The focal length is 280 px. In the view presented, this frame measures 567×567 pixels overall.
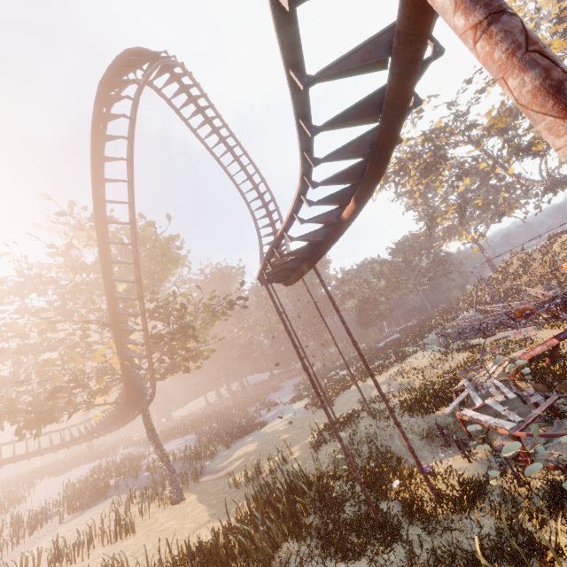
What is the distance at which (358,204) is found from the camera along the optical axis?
649 centimetres

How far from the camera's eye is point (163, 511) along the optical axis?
1664cm

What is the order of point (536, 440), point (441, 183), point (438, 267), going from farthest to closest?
point (438, 267) > point (441, 183) > point (536, 440)

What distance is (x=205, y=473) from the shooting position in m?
21.5

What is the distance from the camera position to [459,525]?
8133mm

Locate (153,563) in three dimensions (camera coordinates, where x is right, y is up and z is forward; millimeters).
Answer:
(-5415, -11662, 11828)

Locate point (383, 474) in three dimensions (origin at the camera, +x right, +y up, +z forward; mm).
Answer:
(4235, -8113, 12047)

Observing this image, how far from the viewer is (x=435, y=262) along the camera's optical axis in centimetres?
6588

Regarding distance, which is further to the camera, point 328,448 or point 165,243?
point 165,243

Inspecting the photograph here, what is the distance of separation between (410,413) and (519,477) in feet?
20.9

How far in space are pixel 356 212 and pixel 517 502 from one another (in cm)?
955

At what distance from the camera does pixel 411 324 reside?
57375mm

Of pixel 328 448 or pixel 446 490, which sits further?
pixel 328 448

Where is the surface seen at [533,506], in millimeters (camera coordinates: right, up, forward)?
(6738, -5999, 7633)

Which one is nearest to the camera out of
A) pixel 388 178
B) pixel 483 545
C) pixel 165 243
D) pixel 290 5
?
pixel 290 5

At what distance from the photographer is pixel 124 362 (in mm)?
15461

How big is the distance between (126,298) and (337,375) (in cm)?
3262

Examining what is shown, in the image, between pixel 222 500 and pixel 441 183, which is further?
pixel 441 183

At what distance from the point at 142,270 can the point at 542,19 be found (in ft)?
192

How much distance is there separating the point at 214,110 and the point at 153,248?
33.0 feet

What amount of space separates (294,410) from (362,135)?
29.9 m

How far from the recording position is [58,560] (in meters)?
14.1

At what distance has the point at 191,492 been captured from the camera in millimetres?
18453
